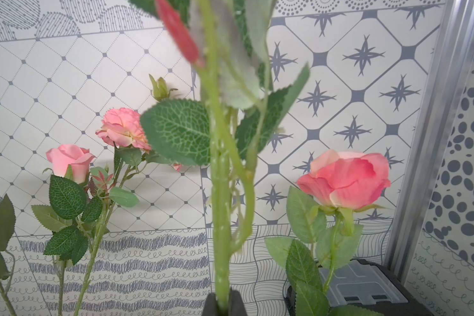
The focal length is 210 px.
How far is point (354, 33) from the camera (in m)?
0.329
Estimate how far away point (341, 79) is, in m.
0.352
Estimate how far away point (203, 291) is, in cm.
50.5
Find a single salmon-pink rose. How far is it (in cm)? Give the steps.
Pixel: (344, 181)
Edge pixels: (341, 207), (346, 152)
Size in pixels = sqrt((346 - 341)^2 + (207 - 152)^2) = 55 px
True size ≈ 4.9 cm
Depth = focal length * true size / size in pixels = 210 * 4.9 / 55 = 18.7 cm
